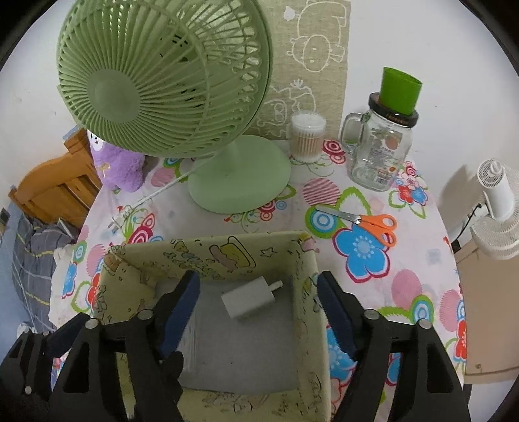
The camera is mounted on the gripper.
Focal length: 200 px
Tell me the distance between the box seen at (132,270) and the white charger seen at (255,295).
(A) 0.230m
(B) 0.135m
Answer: B
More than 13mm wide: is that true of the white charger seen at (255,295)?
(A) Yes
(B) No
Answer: A
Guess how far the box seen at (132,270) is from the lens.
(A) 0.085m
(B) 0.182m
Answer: B
